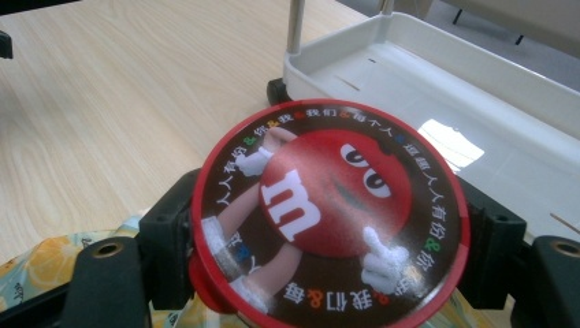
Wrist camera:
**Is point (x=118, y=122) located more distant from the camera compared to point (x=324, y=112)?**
yes

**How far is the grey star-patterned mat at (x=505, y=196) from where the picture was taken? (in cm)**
not in this picture

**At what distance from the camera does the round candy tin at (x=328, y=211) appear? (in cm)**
7.3

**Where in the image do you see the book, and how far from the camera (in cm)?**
can't see any book

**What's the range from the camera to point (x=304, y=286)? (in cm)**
6.3

